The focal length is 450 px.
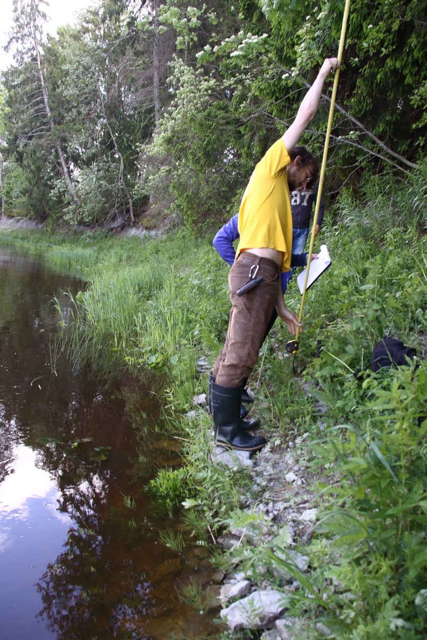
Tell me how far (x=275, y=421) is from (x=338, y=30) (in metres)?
4.78

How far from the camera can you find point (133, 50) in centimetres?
1870

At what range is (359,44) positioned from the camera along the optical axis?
572cm

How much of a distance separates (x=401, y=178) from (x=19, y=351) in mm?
5768

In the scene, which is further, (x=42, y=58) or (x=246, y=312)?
(x=42, y=58)

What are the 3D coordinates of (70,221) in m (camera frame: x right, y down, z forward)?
(-8.16, -5.62, 25.69)

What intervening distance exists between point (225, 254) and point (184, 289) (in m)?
3.92

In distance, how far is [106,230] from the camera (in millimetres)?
23844

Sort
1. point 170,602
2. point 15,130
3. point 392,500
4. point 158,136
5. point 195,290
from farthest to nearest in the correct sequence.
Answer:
point 15,130 > point 158,136 > point 195,290 > point 170,602 > point 392,500

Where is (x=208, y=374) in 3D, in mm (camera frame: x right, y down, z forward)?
(-50, 508, 4234)

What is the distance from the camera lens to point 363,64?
657 cm

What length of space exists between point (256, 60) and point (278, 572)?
7.03 metres

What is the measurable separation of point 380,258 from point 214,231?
816cm

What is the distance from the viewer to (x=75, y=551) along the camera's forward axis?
8.41 ft

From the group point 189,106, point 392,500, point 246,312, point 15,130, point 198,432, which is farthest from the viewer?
point 15,130

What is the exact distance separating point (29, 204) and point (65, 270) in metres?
17.4

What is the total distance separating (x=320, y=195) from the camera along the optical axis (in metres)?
3.04

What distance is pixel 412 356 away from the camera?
9.15 feet

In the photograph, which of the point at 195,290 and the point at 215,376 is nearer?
the point at 215,376

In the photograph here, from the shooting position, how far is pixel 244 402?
3799mm

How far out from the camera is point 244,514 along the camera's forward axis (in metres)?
2.34

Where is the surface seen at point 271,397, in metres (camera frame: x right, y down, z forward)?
(0.47, 0.62, 3.62)
